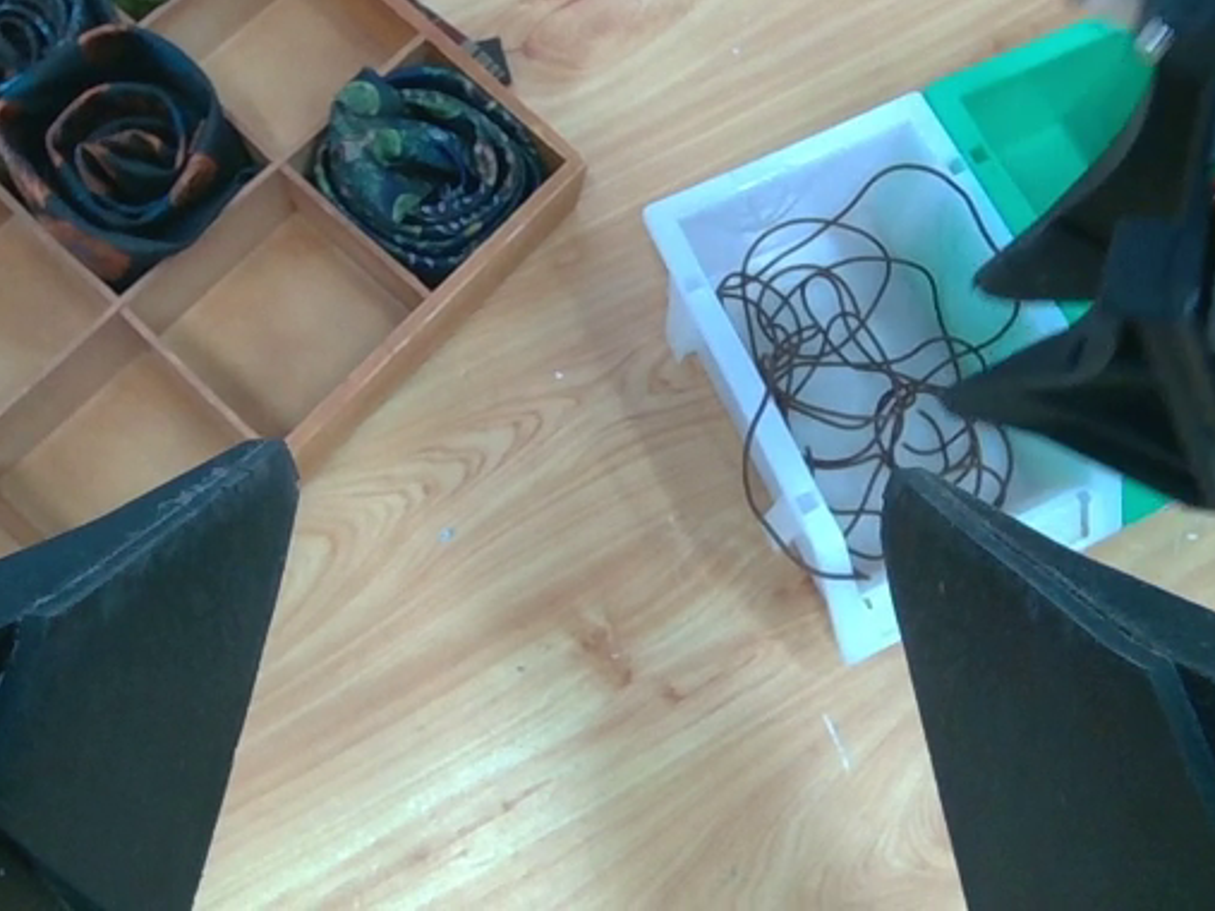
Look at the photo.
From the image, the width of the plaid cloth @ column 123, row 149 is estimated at 81 mm.
